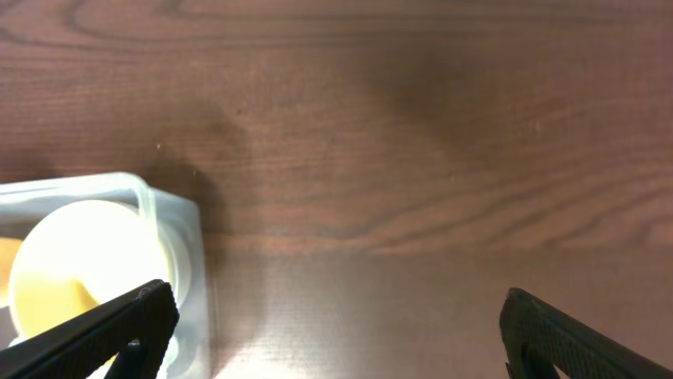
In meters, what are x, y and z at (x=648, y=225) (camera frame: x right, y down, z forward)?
(0.261, 0.031, 0.280)

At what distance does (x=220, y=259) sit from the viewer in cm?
30.6

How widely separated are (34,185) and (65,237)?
0.184 feet

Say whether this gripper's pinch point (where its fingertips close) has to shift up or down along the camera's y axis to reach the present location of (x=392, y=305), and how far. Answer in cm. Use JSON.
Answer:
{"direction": "down", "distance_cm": 6.5}

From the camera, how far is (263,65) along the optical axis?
324 millimetres

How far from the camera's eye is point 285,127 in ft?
1.034

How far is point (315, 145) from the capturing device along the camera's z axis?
31.1cm

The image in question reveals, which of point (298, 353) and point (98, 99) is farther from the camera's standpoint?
point (98, 99)

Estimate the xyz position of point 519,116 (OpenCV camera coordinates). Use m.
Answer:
(0.164, -0.063, 0.299)

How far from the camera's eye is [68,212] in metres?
0.247

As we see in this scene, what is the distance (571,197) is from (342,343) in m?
0.231

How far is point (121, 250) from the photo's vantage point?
291 mm

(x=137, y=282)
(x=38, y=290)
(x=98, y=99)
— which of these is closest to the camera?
(x=38, y=290)

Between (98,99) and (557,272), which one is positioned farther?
(98,99)

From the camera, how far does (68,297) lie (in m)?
0.276

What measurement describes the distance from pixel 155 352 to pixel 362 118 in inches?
10.12

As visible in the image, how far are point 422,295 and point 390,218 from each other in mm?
70

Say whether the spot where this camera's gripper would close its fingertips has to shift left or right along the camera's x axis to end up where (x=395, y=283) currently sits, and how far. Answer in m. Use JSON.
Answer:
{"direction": "right", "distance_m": 0.053}

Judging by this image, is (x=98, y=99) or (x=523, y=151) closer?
(x=523, y=151)

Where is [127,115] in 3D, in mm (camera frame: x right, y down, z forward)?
(-200, -71, 329)

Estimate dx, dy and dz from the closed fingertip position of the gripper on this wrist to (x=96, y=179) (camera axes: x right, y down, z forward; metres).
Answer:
(-0.153, -0.040, 0.124)

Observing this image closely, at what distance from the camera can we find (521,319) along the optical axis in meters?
0.086

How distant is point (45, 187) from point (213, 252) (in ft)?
0.430

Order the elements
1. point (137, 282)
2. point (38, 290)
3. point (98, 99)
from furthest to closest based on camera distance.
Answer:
point (98, 99) > point (137, 282) > point (38, 290)

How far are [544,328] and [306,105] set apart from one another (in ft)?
0.895

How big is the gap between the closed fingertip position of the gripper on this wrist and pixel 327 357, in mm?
222

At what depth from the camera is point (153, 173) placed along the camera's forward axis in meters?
0.320
